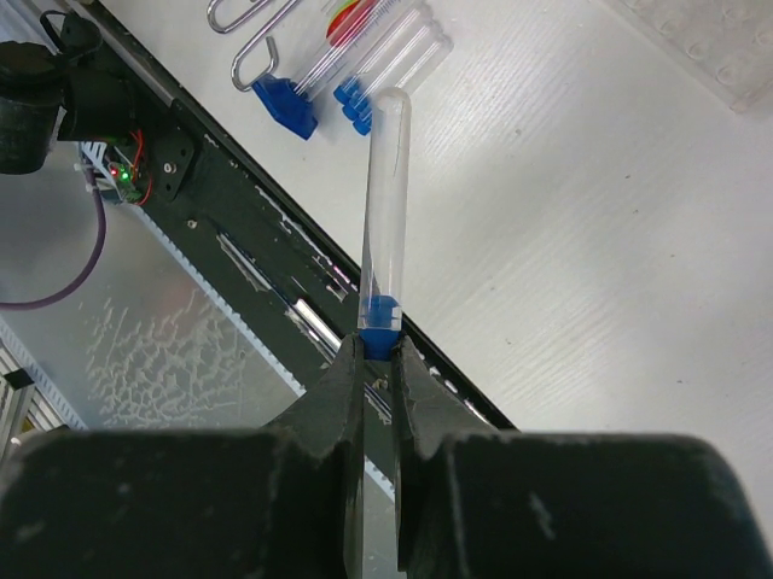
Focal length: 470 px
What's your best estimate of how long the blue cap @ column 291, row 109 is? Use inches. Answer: 1.9
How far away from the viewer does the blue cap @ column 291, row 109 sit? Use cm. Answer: 32.0
